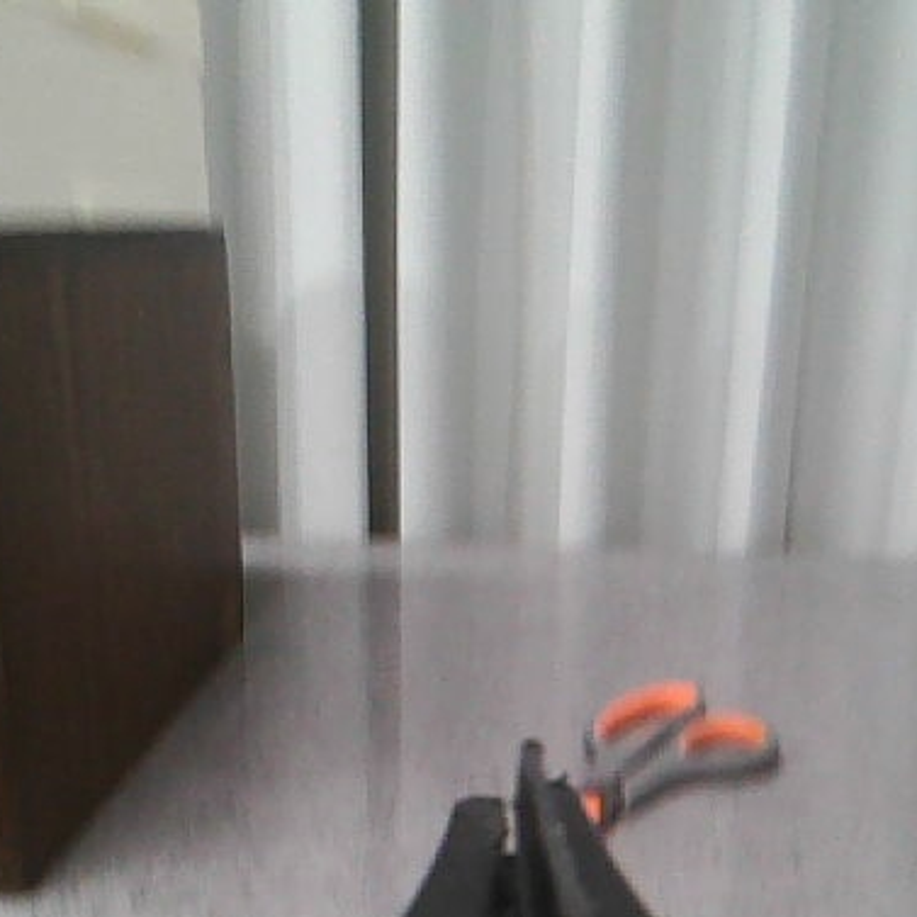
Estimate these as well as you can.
### Which way should the scissors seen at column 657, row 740 be pushed to move it toward the middle of the photo, left or right?
left

### Would the scissors sit on the left once the photo is rotated through 180 degrees?
yes

